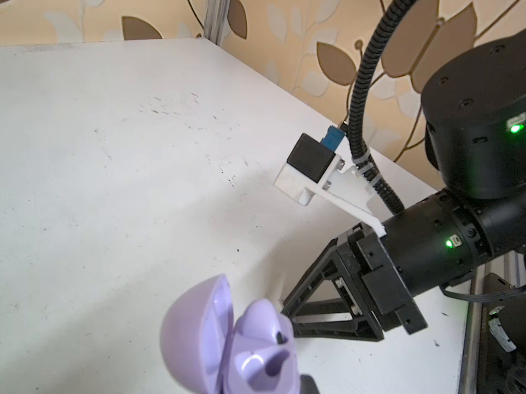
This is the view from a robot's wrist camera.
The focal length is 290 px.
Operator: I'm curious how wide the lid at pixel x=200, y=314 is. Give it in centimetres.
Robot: 2.1 centimetres
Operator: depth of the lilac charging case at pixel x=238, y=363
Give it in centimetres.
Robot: 8.0 centimetres
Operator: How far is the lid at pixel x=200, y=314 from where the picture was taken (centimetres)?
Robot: 8.3 centimetres
